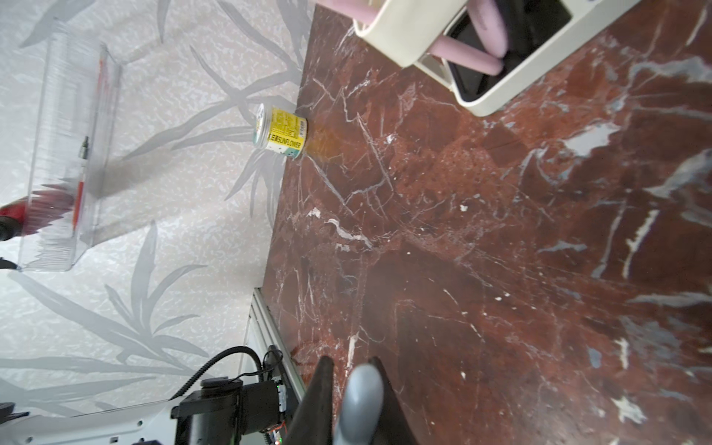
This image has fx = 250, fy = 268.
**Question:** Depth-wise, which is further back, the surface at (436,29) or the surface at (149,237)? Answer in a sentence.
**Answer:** The surface at (149,237) lies farther out.

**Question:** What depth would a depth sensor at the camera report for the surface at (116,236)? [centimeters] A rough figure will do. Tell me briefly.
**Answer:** About 52 centimetres.

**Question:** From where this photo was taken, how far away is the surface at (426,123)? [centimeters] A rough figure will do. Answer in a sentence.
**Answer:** Its depth is about 24 centimetres.

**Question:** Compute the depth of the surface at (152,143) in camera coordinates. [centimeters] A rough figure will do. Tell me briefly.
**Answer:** Approximately 52 centimetres.

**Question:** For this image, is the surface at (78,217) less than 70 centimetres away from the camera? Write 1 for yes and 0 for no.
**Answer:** 1

